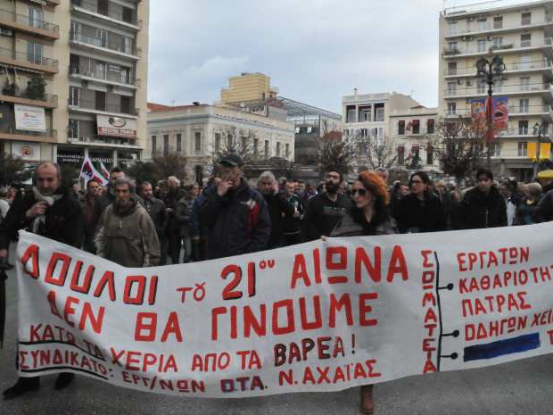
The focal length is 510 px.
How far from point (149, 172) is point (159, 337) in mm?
38079

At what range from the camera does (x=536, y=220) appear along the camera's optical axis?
16.8 feet

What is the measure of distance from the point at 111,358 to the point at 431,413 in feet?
7.20

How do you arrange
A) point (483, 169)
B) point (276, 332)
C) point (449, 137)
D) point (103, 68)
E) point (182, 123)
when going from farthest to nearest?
1. point (182, 123)
2. point (103, 68)
3. point (449, 137)
4. point (483, 169)
5. point (276, 332)

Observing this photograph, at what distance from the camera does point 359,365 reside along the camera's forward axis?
3.56 meters

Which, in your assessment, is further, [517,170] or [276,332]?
[517,170]

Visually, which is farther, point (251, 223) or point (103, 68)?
point (103, 68)

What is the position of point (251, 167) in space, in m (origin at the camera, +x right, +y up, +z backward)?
(-1.74, 2.84, -36.44)

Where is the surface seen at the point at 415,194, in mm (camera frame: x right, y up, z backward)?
(1702, 164, -6367)

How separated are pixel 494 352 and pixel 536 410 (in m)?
0.45

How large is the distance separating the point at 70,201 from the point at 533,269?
3.75m

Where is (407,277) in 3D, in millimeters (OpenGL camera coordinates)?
(946, -504, -3756)

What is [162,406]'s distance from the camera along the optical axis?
3.64 metres

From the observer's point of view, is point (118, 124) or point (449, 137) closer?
point (449, 137)

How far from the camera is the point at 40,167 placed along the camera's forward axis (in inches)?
158

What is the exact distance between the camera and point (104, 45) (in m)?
43.6

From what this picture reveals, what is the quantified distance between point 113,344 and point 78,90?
4236cm

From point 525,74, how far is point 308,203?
62878 millimetres

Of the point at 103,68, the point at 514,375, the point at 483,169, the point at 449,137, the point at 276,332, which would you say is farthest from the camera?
the point at 103,68

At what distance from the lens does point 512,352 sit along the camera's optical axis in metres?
3.93

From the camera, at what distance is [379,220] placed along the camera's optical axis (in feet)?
13.0

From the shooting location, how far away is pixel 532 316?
4047mm

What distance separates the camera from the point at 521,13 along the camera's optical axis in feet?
199
